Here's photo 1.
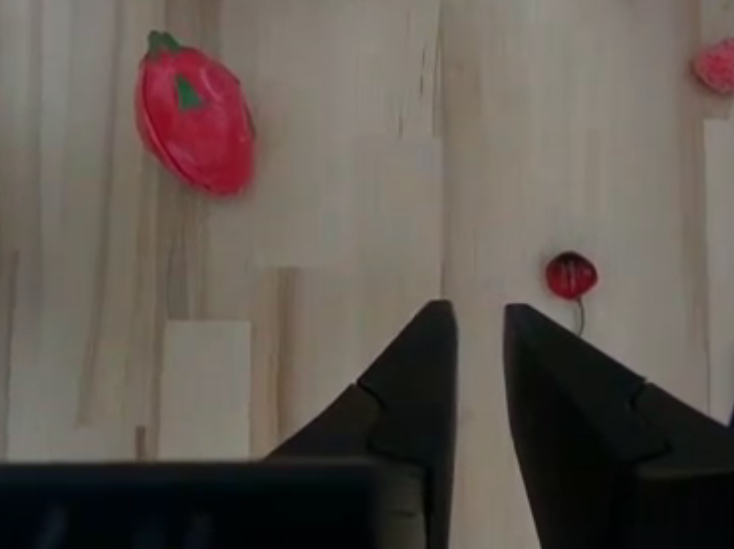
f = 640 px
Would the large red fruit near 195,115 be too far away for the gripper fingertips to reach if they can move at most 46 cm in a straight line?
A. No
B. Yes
A.
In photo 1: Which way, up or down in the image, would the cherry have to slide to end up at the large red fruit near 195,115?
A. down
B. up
B.
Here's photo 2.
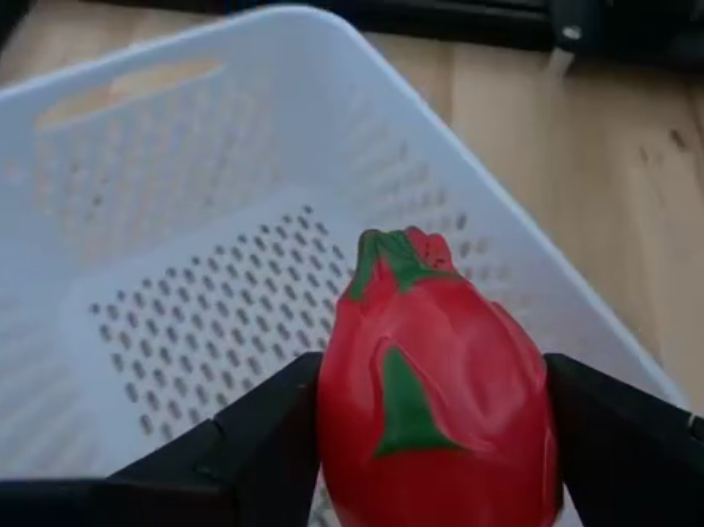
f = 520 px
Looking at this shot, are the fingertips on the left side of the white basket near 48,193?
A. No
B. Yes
A.
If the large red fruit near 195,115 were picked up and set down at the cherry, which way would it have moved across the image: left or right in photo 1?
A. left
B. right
B.
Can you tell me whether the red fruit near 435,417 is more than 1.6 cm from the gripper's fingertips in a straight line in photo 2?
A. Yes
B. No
A.
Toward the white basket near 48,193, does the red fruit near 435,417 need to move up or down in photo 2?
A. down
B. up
B.
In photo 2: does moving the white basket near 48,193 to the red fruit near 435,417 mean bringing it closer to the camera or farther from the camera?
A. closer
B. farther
A.
